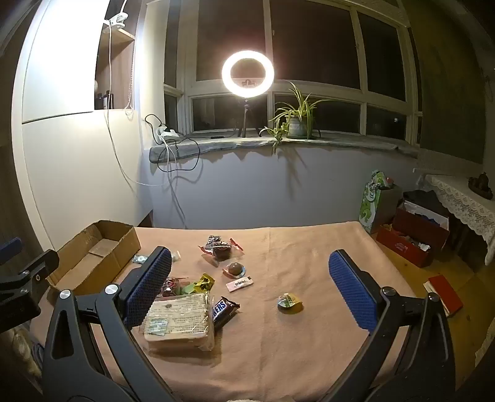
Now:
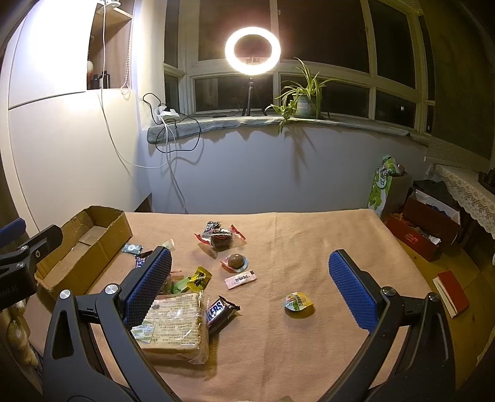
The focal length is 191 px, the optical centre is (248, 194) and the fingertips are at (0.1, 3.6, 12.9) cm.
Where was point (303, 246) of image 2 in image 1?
[294, 256]
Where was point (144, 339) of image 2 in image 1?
[159, 333]
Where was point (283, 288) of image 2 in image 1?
[276, 290]
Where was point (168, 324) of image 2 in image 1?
[181, 318]
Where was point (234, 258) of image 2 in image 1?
[234, 267]
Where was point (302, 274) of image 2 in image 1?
[292, 279]
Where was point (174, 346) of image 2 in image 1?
[186, 336]
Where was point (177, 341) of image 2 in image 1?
[189, 330]
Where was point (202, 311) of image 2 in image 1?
[209, 307]
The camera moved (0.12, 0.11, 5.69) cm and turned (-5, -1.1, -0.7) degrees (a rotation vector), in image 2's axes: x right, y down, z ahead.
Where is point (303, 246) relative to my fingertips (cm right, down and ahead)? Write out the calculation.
In image 1: (294, 256)
Lens distortion: small
Corrected for the turn = (294, 256) rotated by (5, 1.1, 0.7) degrees = (296, 239)
Parallax in x = 296 - 303 = -7 px, too small to triangulate
Depth by eye ≈ 34.1 cm
Right of the camera ≈ 10.4 cm
Down from the camera ≈ 9.9 cm
Offset = (right, down, depth) - fingertips = (10.4, 9.9, 34.1) - (0.1, 3.6, 12.9) = (10.3, 6.3, 21.2) cm
If I closed now, would that point be between the fingertips? no
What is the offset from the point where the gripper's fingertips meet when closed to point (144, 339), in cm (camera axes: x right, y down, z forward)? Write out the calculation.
In image 1: (159, 333)
Lens distortion: too large to triangulate
Depth by eye ≈ 14.4 cm
Right of the camera ≈ -11.8 cm
Down from the camera ≈ 16.5 cm
Offset = (right, down, depth) - fingertips = (-11.8, 16.5, 14.4) - (0.1, 3.6, 12.9) = (-11.9, 12.9, 1.5) cm
If I closed now, would that point be between the fingertips? no
